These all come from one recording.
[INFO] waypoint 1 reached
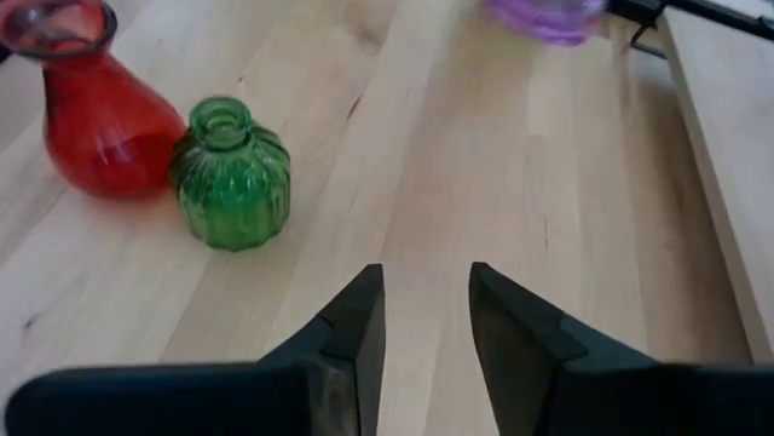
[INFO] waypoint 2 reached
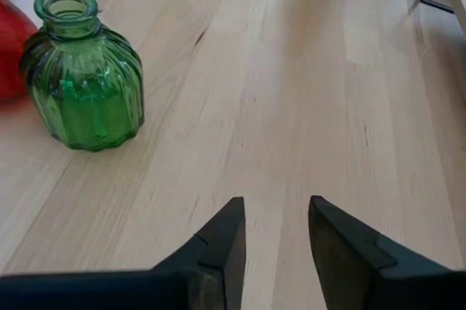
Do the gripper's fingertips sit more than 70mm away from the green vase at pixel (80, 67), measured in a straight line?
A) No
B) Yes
B)

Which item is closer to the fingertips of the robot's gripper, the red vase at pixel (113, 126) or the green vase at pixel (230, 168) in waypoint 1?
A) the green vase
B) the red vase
A)

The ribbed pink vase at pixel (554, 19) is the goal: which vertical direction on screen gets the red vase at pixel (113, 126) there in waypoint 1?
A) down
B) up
B)

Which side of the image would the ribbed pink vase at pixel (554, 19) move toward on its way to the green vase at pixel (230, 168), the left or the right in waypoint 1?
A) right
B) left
B)

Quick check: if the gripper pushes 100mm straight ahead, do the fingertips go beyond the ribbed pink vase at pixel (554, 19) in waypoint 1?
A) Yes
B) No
B)

